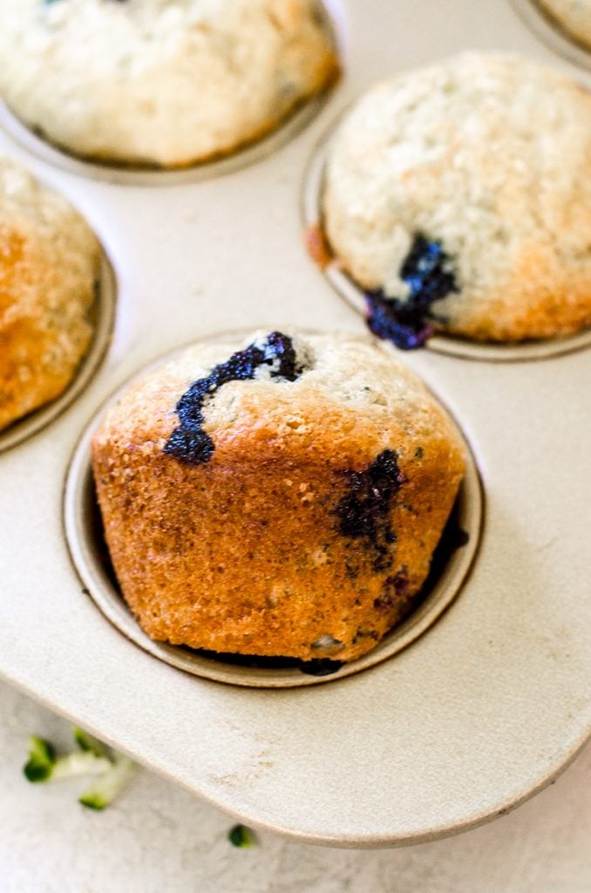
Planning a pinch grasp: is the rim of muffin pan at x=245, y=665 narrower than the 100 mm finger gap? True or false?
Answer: True
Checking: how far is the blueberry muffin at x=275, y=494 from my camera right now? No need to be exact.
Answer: 218 mm
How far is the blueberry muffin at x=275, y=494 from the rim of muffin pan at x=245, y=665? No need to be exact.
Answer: 33 mm
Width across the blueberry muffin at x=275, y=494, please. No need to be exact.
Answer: 61 mm
